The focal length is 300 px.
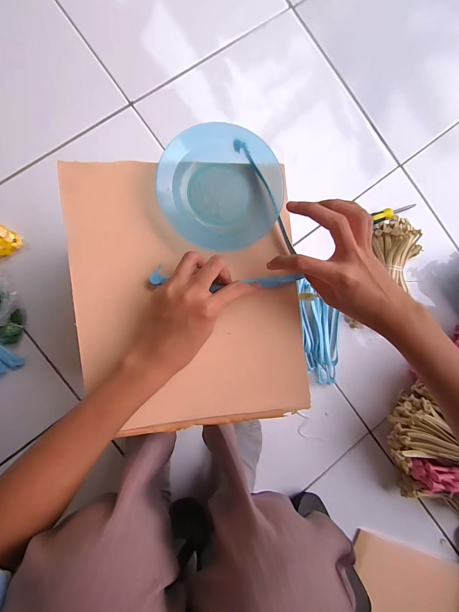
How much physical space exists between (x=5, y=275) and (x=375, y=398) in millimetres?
705

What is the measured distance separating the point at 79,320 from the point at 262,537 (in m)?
0.251

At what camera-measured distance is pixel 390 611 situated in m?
0.594

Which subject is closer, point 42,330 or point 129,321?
point 129,321

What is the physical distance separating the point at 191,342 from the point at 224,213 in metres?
0.148

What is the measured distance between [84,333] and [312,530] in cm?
27.2

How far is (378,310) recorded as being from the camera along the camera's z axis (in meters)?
0.287

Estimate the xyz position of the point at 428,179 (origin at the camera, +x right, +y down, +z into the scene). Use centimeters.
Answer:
(71.5, -45.9, 108.3)

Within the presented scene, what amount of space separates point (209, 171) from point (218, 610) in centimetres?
37.9

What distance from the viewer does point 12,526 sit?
231mm

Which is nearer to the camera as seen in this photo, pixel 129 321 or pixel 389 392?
pixel 129 321

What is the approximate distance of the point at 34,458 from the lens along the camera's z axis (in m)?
0.254

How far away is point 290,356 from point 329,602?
0.193 meters

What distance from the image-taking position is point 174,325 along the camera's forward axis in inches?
10.64

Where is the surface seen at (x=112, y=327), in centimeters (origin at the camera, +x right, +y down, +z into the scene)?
(-12.4, 2.3, 30.9)

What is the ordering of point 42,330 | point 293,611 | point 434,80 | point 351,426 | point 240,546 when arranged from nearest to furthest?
point 293,611
point 240,546
point 42,330
point 351,426
point 434,80

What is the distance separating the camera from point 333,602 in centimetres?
21.0

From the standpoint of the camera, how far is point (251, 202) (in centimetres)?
32.8

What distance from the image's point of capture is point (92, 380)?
0.987 feet

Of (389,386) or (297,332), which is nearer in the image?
(297,332)

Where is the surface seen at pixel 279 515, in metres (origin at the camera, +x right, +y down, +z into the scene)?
(0.042, 0.175, 0.251)

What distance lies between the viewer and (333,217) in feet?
0.830

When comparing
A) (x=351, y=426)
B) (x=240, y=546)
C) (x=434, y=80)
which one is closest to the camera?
(x=240, y=546)
